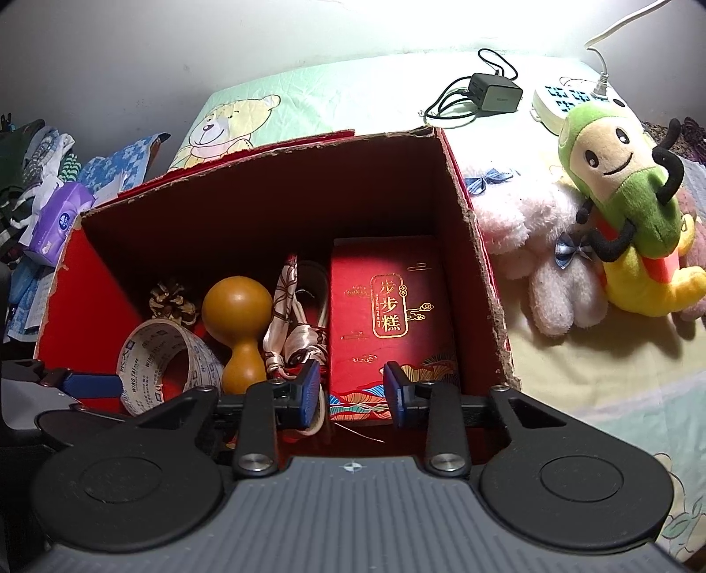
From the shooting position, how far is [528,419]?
2.84 inches

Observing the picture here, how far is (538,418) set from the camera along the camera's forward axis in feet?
0.228

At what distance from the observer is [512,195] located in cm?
20.0

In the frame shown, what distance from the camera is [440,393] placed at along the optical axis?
3.43 inches

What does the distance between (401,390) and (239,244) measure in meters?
0.209

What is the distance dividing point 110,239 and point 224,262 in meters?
0.114

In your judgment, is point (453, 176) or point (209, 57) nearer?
point (453, 176)

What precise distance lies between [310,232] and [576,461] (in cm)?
23.4

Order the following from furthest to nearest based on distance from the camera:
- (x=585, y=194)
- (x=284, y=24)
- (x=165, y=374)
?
1. (x=284, y=24)
2. (x=165, y=374)
3. (x=585, y=194)

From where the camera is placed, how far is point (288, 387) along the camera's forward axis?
3.77 inches

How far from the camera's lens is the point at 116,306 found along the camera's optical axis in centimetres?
24.9

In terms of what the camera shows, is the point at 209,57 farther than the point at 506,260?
Yes

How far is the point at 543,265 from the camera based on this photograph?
0.229m

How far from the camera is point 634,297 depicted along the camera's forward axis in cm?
19.0

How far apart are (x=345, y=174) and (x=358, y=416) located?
0.153 m

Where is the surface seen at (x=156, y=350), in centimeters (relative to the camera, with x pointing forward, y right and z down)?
(25.0, -17.6, 5.8)

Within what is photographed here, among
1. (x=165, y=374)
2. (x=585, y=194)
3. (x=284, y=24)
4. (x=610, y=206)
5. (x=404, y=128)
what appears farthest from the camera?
(x=284, y=24)

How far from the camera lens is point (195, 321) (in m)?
0.274

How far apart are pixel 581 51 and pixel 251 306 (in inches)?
29.56

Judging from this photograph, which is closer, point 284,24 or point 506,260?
point 506,260

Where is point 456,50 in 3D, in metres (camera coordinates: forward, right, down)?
(0.475, 0.188, -0.435)

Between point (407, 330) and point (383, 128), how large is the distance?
286 millimetres

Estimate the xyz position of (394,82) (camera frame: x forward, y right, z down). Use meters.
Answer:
(0.440, 0.061, -0.315)
